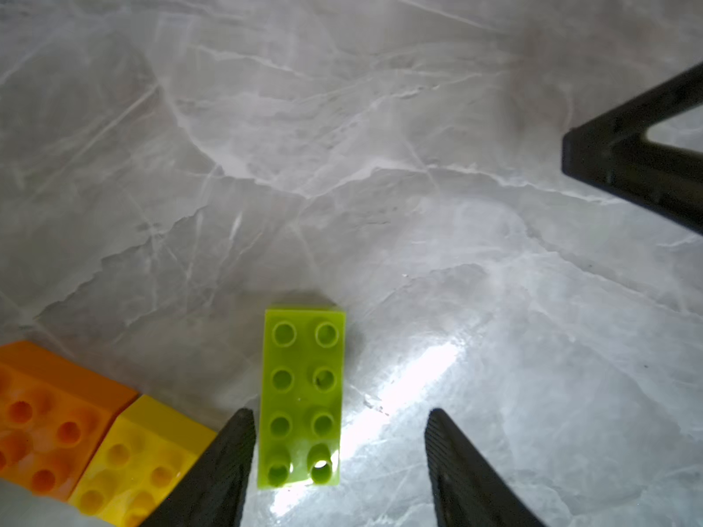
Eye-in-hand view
**Question:** I'm wondering whether the lime green lego brick is less wide than 50mm. Format: JSON
**Answer:** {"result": true}

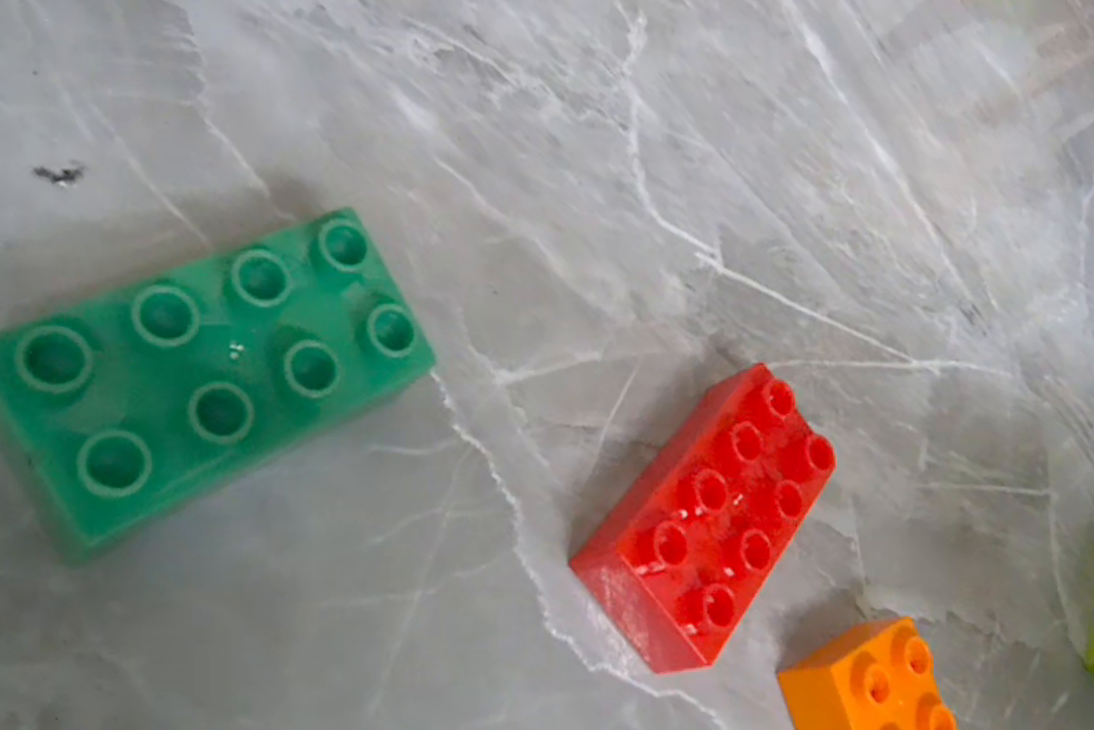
**Question:** I'm wondering whether the red brick @ [705, 519] is less wide than 80mm. Format: JSON
**Answer:** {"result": true}

